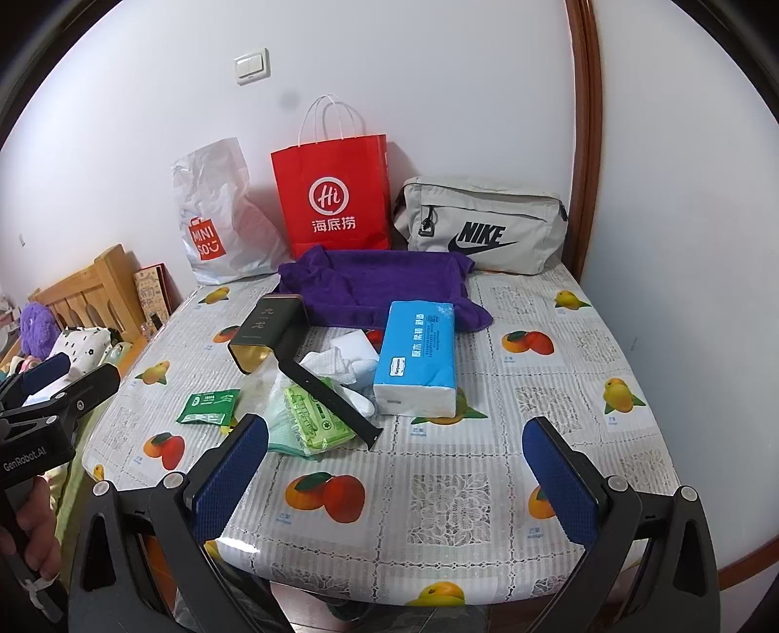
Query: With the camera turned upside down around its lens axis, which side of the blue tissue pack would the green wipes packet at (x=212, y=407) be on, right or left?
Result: right
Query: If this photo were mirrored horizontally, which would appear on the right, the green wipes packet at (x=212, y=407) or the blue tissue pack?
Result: the green wipes packet
